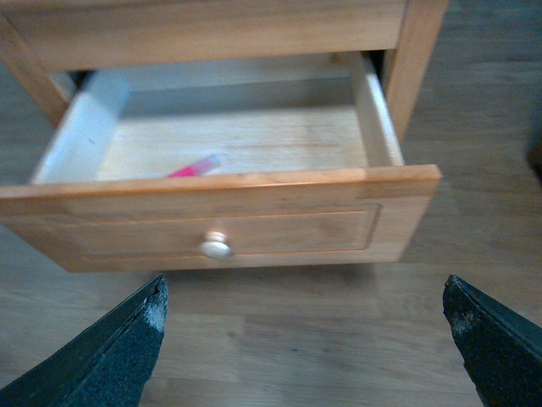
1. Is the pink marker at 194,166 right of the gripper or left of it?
left
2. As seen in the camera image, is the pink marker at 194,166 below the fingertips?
no
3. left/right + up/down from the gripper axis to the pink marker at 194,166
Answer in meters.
left by 0.103 m / down by 0.093 m
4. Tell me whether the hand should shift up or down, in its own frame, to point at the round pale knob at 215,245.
down
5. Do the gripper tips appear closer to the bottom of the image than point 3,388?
no
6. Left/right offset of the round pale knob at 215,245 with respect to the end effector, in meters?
left by 0.058 m
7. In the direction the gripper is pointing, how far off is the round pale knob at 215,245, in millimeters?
164 mm
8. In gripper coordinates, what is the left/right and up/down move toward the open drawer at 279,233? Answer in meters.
left by 0.001 m / down by 0.104 m
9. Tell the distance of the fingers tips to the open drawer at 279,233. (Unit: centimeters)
20.6 cm
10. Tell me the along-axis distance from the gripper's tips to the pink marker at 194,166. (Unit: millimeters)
305 mm
